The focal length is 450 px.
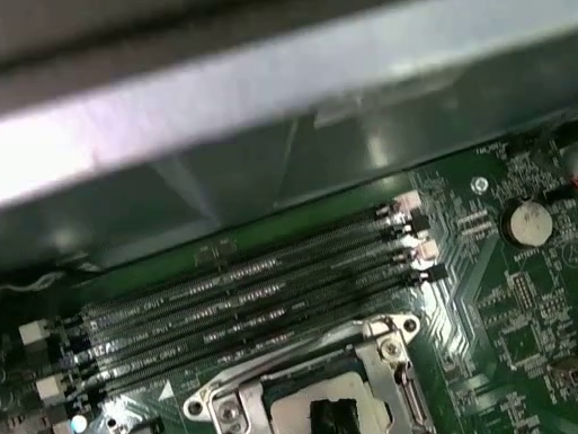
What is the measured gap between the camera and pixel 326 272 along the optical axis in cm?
18.6

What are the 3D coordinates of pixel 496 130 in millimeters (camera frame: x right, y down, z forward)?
(87, -37, 186)

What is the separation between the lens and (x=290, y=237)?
0.187m

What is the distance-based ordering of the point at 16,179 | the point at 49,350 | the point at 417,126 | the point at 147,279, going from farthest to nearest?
1. the point at 147,279
2. the point at 49,350
3. the point at 417,126
4. the point at 16,179

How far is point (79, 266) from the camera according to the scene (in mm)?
173

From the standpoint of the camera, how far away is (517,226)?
0.191m

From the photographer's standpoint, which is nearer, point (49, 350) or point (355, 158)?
point (355, 158)

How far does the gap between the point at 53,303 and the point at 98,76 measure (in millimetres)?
167

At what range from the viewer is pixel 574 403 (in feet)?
0.620

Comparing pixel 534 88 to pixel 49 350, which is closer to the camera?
pixel 534 88

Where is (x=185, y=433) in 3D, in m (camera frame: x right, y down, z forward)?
(-0.042, 0.087, 0.176)

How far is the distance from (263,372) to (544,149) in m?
0.162

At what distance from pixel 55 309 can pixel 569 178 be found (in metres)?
0.231

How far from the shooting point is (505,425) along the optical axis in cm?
18.5

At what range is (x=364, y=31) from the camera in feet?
0.133

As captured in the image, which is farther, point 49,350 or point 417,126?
point 49,350

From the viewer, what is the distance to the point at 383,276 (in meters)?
0.187

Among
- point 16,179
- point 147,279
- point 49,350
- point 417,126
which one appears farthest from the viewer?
point 147,279

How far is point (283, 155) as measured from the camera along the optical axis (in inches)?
3.97

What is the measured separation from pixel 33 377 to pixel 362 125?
0.146 meters

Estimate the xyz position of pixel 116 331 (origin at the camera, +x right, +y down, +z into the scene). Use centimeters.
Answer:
(-6.8, 4.6, 17.7)

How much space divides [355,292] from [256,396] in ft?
0.190
